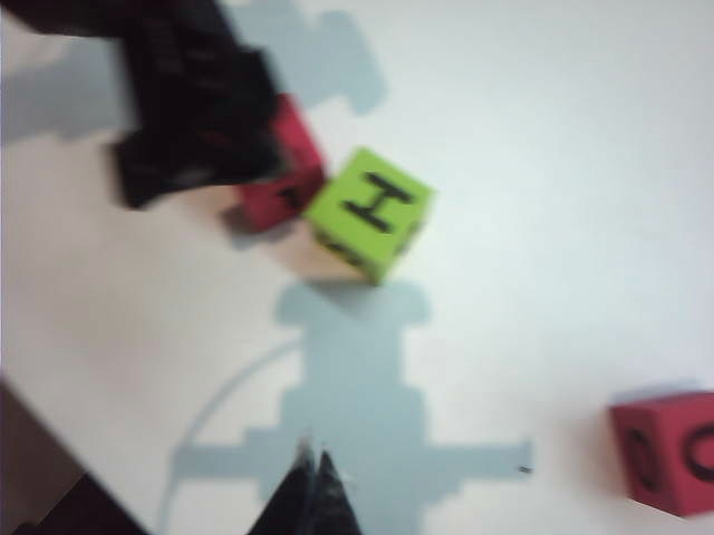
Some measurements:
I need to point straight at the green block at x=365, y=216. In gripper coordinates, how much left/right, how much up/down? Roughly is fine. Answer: right by 6 mm and down by 37 mm
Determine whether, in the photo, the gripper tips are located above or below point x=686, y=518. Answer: above
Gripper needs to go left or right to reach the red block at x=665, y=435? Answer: right
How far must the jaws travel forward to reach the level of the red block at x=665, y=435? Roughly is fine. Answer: 102 mm
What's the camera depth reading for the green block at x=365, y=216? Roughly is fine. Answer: 270 mm
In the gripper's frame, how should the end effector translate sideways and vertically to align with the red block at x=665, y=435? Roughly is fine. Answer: right by 148 mm and down by 110 mm
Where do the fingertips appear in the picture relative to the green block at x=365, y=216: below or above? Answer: below
